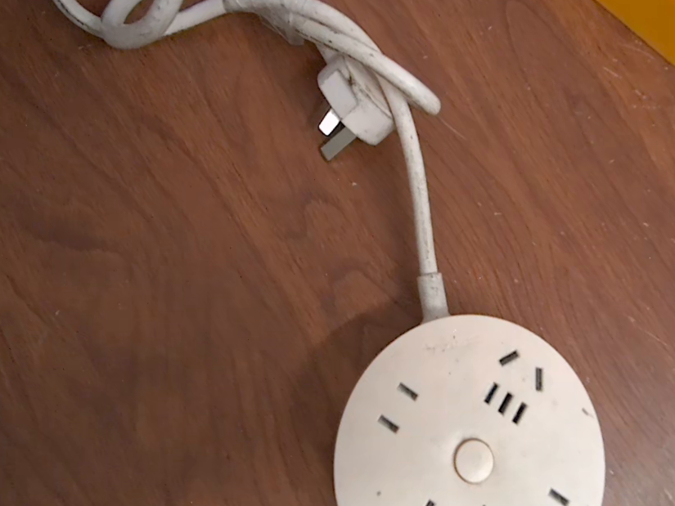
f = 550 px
Estimate the real-world distance between pixel (167, 20) and pixel (660, 63). Answer in mm.
226 millimeters

So is pixel (669, 311) further from the camera than 500 millimeters, would you say? Return a boolean.
false

depth check: pixel (191, 212) vs pixel (416, 347), which is farther
pixel (191, 212)

Find the real distance, not the image one, between pixel (191, 212) and pixel (97, 227). Answer in mm.
36 millimeters

Can you tell how far pixel (462, 5) is from the camera in mm?
261 millimeters

Compute the depth of pixel (97, 227) in camera coordinates. Answer in mm.
244 millimeters

